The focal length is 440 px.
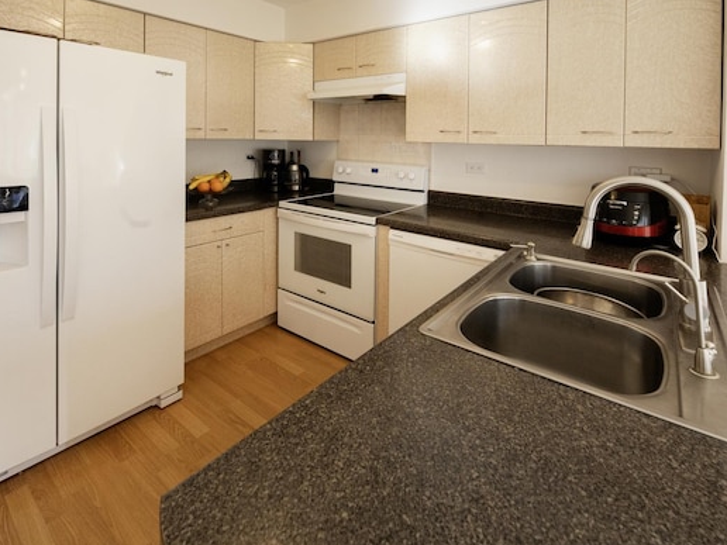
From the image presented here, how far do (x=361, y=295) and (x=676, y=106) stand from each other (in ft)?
5.83

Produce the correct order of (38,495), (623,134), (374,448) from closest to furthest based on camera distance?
(374,448)
(38,495)
(623,134)

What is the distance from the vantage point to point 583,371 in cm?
121

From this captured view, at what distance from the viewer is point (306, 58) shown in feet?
10.3

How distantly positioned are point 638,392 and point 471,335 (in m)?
0.41

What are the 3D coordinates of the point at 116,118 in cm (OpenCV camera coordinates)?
(-102, -63, 181)

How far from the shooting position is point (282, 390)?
251cm

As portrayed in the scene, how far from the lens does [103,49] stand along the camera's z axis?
174 cm

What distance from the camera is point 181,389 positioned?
241 centimetres

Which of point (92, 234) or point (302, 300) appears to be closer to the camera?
point (92, 234)

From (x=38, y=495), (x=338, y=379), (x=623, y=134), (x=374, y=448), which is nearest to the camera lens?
(x=374, y=448)

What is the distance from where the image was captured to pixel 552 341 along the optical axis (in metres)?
1.25

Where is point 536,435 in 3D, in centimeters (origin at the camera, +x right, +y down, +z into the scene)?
(27, 25, 70)

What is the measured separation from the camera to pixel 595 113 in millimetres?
2079

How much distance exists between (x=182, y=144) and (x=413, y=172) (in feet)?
4.96

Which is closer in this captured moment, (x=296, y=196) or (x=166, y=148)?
(x=166, y=148)

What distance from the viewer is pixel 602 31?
6.63 feet

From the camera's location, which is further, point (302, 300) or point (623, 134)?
point (302, 300)

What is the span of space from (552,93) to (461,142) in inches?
22.0

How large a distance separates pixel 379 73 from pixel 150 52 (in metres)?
1.35

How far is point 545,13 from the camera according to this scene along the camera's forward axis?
2160 mm

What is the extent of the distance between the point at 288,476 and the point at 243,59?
3032 millimetres

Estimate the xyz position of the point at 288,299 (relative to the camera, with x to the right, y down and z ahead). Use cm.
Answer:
(-53, 19, 314)
